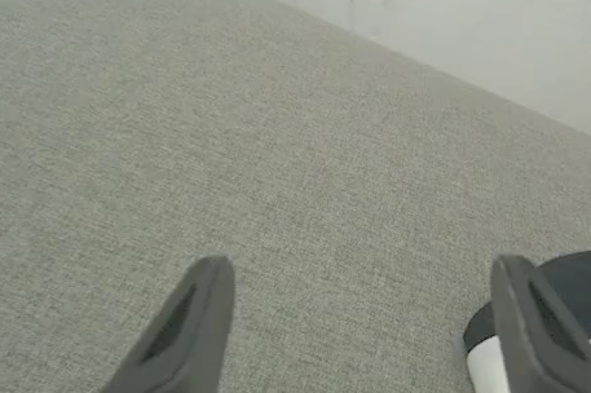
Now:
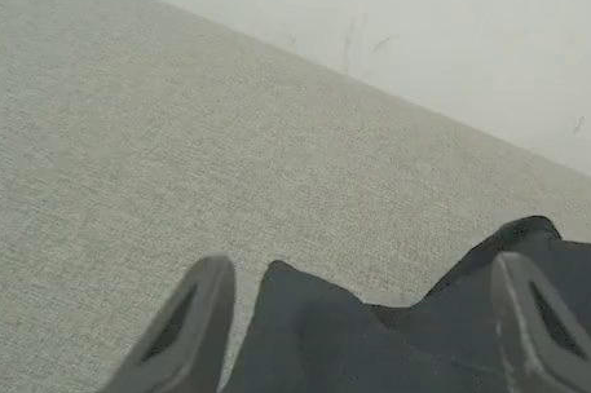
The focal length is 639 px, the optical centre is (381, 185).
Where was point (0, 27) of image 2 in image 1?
out of view
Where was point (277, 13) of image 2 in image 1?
out of view
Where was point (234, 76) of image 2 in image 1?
[223, 33]
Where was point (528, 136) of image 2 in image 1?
[547, 101]
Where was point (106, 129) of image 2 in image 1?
[67, 95]
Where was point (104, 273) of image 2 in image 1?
[51, 273]
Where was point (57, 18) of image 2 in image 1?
out of view
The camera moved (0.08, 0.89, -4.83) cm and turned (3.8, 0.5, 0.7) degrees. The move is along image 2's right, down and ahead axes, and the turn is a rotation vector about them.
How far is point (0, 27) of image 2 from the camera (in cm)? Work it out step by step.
In image 1: out of view, so can't triangulate
Estimated depth: about 40.5 cm
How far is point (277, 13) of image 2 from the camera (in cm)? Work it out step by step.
In image 1: out of view, so can't triangulate
Estimated depth: about 66.7 cm
